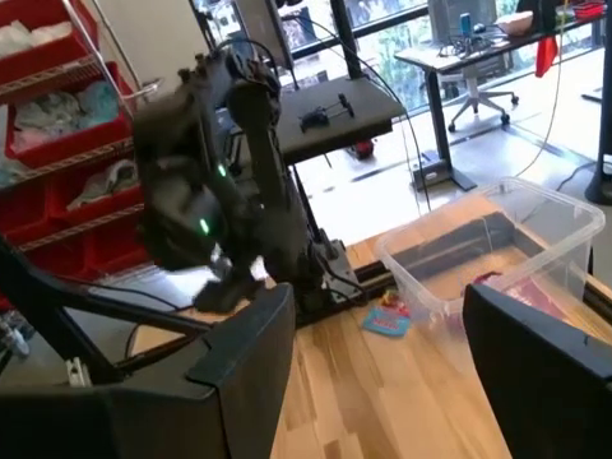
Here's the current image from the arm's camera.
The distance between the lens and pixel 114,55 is 2.3 m.
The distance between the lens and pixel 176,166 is 0.4 m.
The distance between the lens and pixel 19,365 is 2.5 m.
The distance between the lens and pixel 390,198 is 2.7 m.
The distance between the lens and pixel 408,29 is 3.4 m.
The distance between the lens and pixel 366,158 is 3.4 m.
